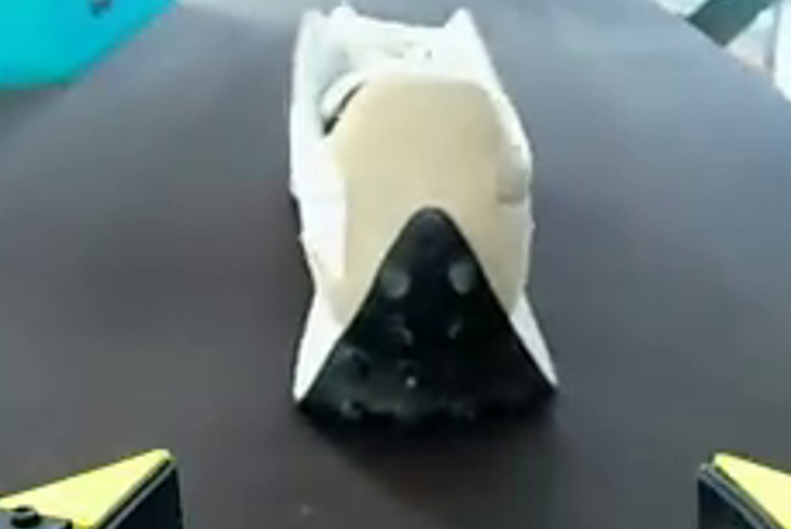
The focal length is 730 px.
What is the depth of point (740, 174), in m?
0.451
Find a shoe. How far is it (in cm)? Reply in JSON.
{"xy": [409, 191], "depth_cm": 21.1}
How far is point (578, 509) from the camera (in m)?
0.215
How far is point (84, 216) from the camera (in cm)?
37.9
